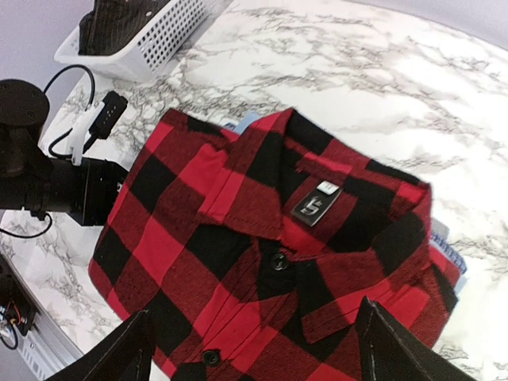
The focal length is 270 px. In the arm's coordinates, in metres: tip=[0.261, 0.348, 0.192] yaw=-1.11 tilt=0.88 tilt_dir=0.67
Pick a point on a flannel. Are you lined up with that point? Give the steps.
Flannel: at (252, 293)
Spot straight below the gripper: (279, 314)
Offset right in the image: about -0.016 m
Offset up in the image: about 0.015 m
Image right, in the arm's axes = (cos(yaw), sin(yaw)) = (cos(-1.11), sin(-1.11)) = (0.445, -0.896)
Image up, in the arm's axes = (-sin(yaw), cos(yaw)) = (0.896, 0.445)
Move = offset right * image right + offset up * image up = -0.016 * (0.445, -0.896) + 0.015 * (0.896, 0.445) = (0.006, 0.021) m
Target = tip + move = (0.261, 0.348) + (0.006, 0.021) = (0.267, 0.369) m
Length of the move = sqrt(0.006^2 + 0.021^2) = 0.022 m
Lined up (within 0.02 m)? 0.022 >= 0.02, so no
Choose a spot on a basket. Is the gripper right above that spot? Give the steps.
Basket: at (145, 55)
Spot straight below the gripper: (279, 314)
Offset right in the image: about -0.189 m
Offset up in the image: about 0.350 m
Image right, in the arm's axes = (cos(yaw), sin(yaw)) = (cos(-1.11), sin(-1.11)) = (0.445, -0.896)
Image up, in the arm's axes = (-sin(yaw), cos(yaw)) = (0.896, 0.445)
Move = offset right * image right + offset up * image up = -0.189 * (0.445, -0.896) + 0.350 * (0.896, 0.445) = (0.229, 0.325) m
Target = tip + move = (0.261, 0.348) + (0.229, 0.325) = (0.490, 0.673) m
Length of the move = sqrt(0.229^2 + 0.325^2) = 0.398 m
Lined up (within 0.02 m)? 0.398 >= 0.02, so no
